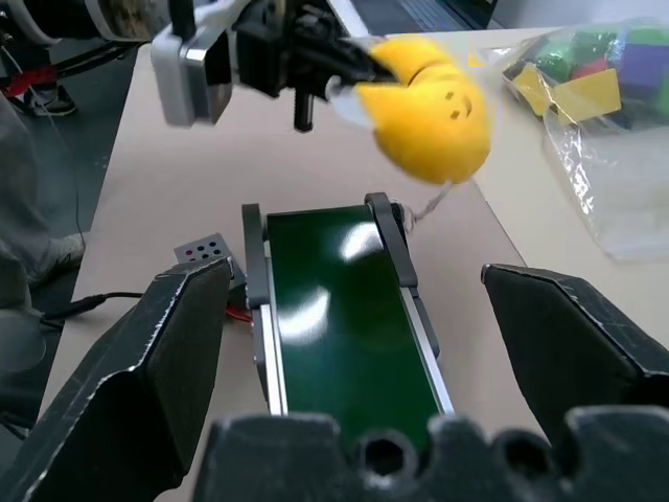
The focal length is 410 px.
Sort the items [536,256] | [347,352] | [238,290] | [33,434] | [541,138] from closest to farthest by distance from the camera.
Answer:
[33,434] < [347,352] < [238,290] < [536,256] < [541,138]

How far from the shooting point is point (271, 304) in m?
0.264

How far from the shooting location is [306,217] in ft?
1.032

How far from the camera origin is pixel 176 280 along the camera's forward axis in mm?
74

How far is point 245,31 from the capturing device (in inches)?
7.83

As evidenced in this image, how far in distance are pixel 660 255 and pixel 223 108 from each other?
1.402ft

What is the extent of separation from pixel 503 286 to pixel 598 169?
0.464 m

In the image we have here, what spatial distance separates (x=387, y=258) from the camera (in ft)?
0.964

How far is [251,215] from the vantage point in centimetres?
30.8

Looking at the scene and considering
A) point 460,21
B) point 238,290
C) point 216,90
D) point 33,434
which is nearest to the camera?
point 33,434

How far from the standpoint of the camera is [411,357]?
246 mm

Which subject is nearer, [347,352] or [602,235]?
[347,352]

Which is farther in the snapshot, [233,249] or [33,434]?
[233,249]

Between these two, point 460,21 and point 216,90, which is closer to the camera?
point 216,90

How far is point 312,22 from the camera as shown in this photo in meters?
0.224

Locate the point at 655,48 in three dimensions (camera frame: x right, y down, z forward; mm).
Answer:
(377, -232, 469)

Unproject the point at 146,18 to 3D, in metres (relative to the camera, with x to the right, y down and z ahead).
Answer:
(-0.107, -0.137, 0.239)

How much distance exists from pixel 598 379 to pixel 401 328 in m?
0.196

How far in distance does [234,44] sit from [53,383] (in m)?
0.250

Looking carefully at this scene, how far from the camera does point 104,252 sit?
14.12 inches

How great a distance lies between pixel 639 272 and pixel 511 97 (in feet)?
0.974

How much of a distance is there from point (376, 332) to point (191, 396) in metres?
0.193

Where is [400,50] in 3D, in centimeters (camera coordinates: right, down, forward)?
(4.0, -11.0, 22.5)
